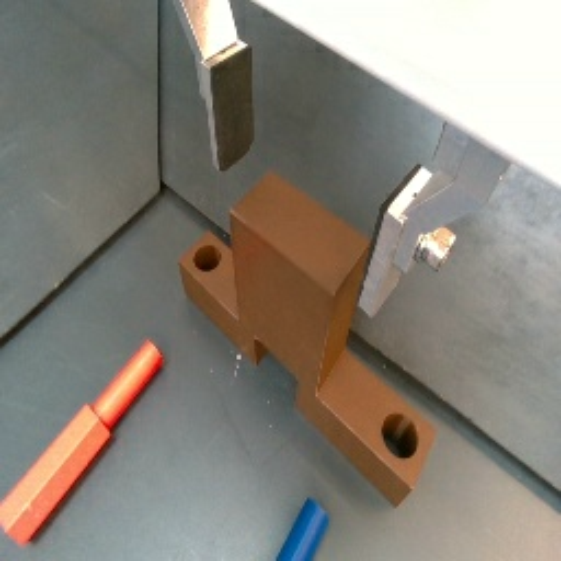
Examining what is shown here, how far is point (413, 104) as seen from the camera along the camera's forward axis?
0.726 feet

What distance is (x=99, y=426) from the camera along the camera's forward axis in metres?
0.198

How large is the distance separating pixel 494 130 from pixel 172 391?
0.211 metres

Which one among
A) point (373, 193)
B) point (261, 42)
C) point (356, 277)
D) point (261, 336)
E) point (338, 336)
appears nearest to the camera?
point (356, 277)

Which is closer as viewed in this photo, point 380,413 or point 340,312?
point 340,312

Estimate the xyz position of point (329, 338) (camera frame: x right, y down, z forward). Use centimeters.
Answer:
(2.7, 2.0, 16.6)

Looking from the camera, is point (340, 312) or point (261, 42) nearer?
point (340, 312)

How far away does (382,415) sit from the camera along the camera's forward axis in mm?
189

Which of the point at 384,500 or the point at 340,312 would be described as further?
the point at 384,500

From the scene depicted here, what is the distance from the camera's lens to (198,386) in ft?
0.752

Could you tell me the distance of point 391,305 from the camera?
22.8 cm

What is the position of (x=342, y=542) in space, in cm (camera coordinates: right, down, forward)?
(3.8, 10.6, 18.6)

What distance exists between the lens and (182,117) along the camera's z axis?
11.90 inches

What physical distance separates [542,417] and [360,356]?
105 mm

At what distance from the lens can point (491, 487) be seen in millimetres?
200

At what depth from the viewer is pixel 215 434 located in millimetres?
214

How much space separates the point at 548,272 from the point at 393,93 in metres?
0.123

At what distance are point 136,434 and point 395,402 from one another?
15.7 centimetres

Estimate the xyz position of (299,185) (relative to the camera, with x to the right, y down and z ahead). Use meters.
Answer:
(0.019, -0.055, 0.257)

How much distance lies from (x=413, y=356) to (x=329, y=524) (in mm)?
94

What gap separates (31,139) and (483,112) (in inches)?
11.53

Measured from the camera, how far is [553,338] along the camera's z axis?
192mm

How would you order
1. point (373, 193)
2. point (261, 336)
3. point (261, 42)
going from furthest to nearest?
point (261, 42), point (373, 193), point (261, 336)
